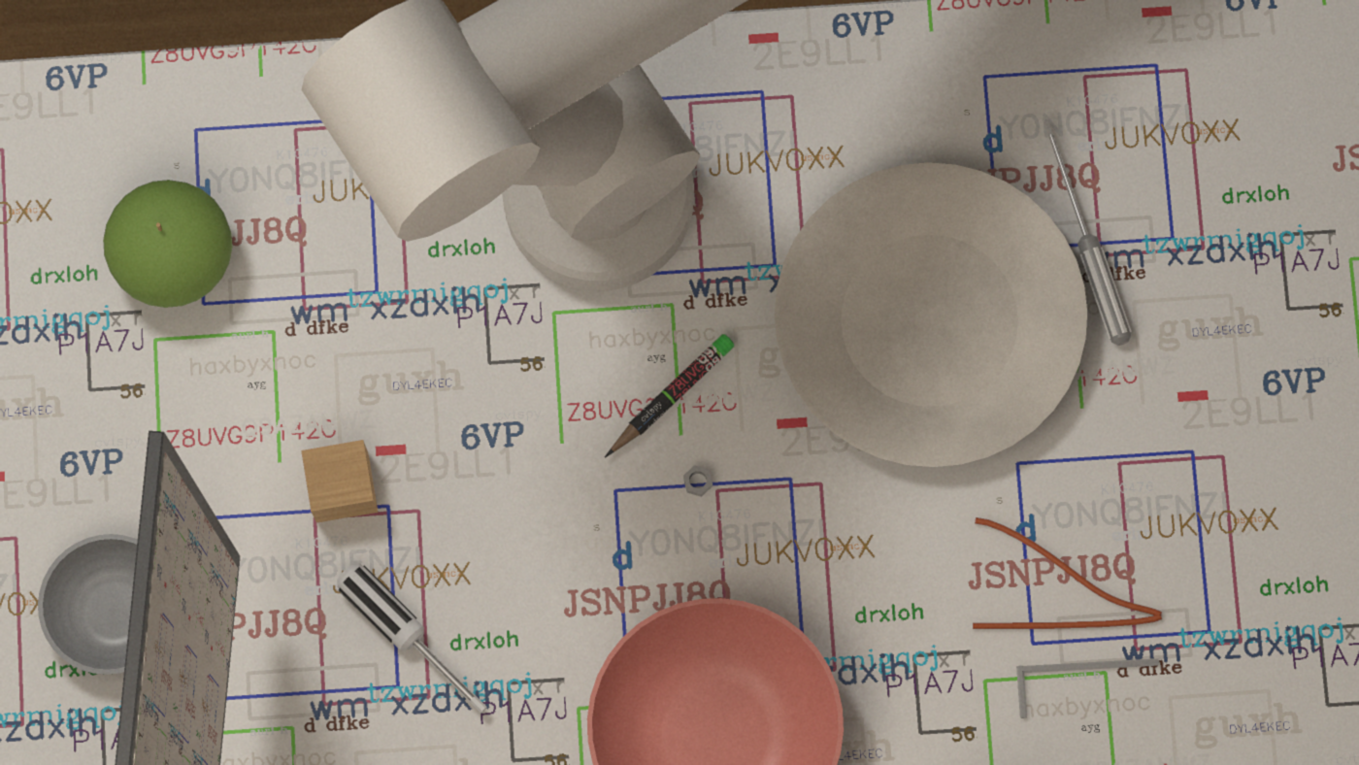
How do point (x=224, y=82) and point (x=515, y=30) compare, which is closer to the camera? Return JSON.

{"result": "point (x=515, y=30)"}

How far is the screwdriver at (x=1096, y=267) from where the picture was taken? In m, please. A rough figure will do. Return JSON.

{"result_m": 2.7}

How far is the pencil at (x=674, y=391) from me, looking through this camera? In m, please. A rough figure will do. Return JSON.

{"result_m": 2.7}

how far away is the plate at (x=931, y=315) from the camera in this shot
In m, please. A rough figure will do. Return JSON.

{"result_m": 2.7}

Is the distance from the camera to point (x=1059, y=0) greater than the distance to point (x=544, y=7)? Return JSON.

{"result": true}

